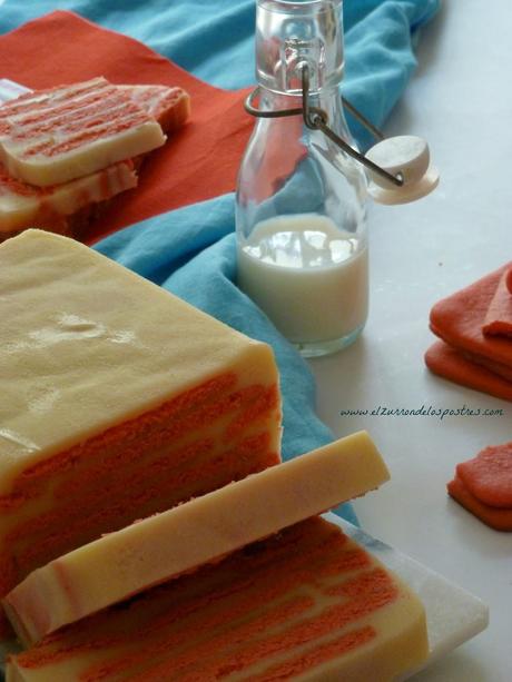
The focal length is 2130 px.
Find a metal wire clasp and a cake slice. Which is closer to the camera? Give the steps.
Metal wire clasp: pixel (322, 125), depth ≈ 85.8 cm
Cake slice: pixel (160, 104), depth ≈ 104.8 cm
Comparison: 85.8 < 104.8
Answer: metal wire clasp
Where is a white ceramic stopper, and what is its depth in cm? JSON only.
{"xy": [404, 166], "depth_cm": 85.3}
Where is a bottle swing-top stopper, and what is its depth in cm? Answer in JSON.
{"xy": [381, 159], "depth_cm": 86.2}
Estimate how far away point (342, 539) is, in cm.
75.5
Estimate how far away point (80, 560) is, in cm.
70.3
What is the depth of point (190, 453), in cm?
77.7
